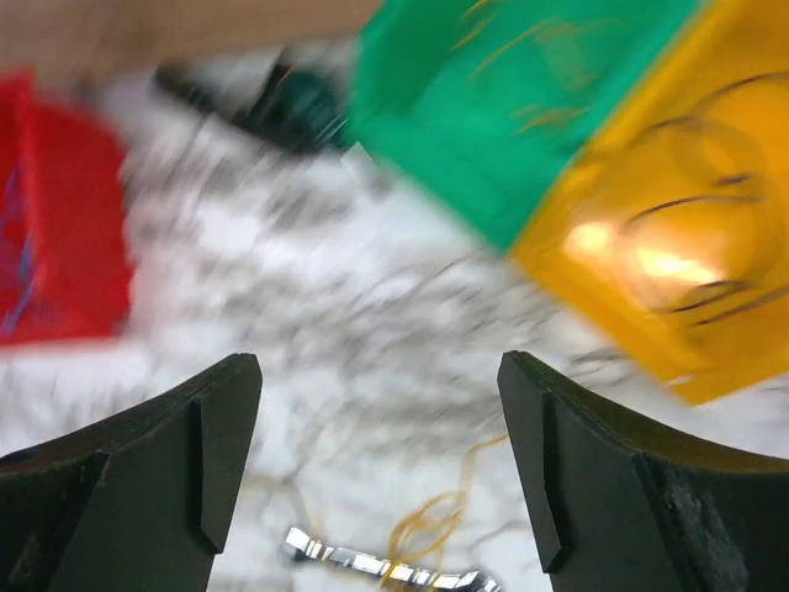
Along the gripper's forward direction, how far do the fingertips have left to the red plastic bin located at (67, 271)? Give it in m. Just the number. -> 0.135
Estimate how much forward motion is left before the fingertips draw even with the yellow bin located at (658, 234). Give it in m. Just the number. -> 0.116
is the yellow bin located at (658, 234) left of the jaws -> no
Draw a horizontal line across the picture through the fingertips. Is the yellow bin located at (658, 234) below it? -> no
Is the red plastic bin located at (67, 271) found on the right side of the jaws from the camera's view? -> no
